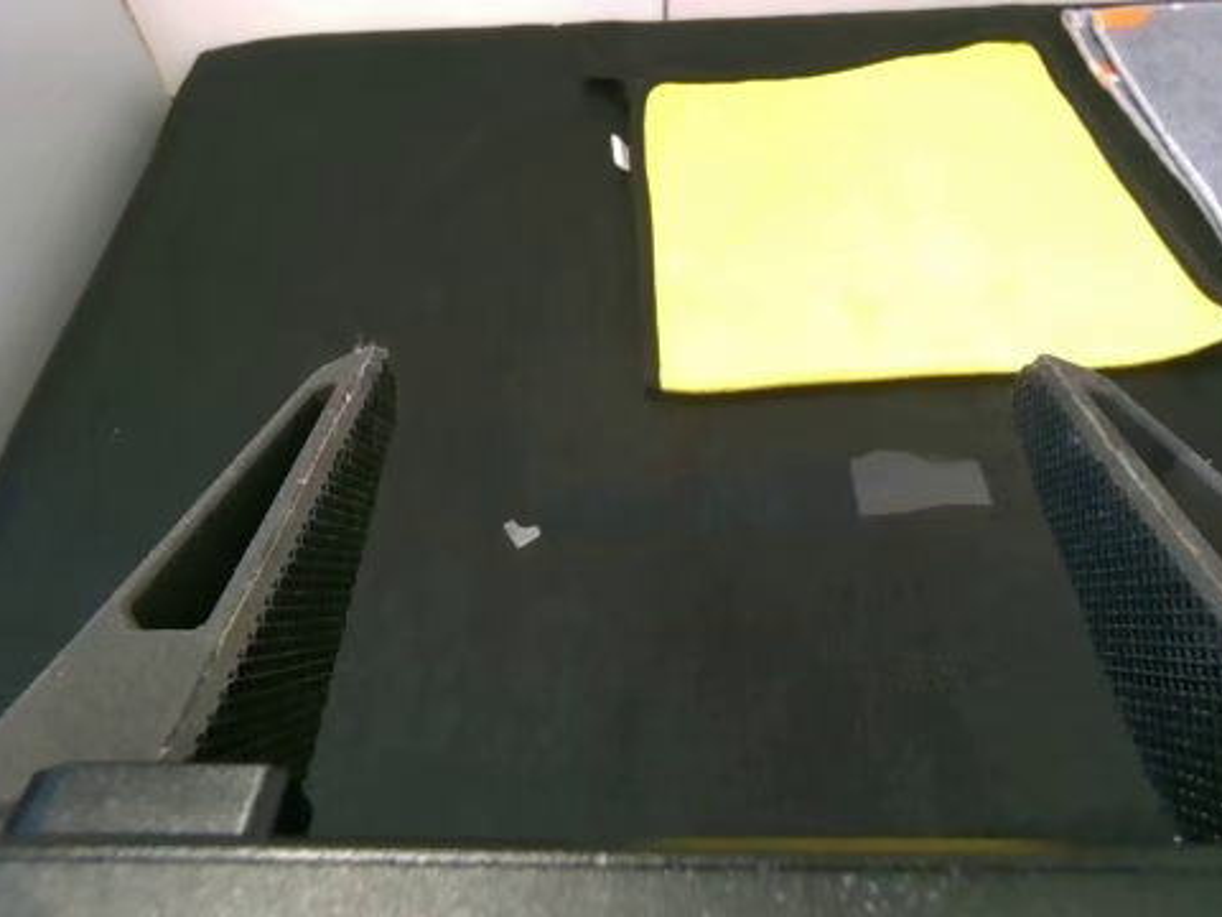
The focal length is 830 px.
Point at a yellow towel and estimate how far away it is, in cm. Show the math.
Pixel: (902, 230)
Opposite edges: (652, 231), (1132, 199)
Span in the image = sqrt((1132 - 652)^2 + (231 - 199)^2) = 481 px
True span ≈ 28.2 cm
Depth = focal length * true span / span in the image = 830 * 28.2 / 481 = 48.7 cm
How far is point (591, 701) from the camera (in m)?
0.306
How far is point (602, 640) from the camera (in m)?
0.323
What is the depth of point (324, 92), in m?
0.589
